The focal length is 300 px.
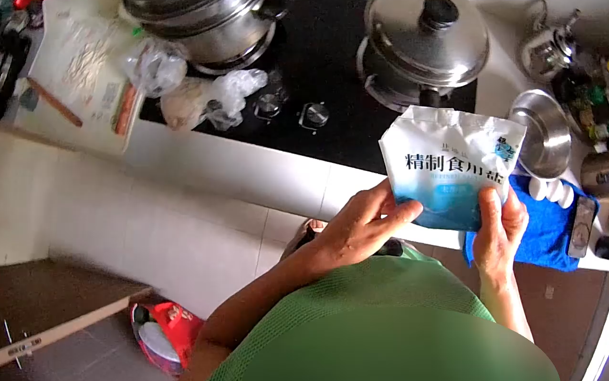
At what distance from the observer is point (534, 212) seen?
0.508m

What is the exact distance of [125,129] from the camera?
23.02 inches

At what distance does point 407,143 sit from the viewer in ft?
0.780

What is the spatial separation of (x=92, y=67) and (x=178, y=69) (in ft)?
1.199

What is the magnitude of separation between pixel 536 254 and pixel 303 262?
0.570 meters

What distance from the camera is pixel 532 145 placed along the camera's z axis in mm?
511

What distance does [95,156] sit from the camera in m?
0.635

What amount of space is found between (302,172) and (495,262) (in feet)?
1.250

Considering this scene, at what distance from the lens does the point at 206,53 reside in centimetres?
50.0

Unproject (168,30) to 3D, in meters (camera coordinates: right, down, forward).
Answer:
(-0.242, -0.264, 0.410)

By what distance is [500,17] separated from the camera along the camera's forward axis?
493 mm

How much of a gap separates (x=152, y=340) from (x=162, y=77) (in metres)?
1.083

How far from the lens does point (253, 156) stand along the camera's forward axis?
0.572 metres

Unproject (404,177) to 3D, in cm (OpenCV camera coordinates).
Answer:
(9.2, -1.1, 26.2)

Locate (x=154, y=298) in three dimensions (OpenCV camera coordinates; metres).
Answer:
(-0.759, 0.532, 1.257)

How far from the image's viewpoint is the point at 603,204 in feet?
1.533
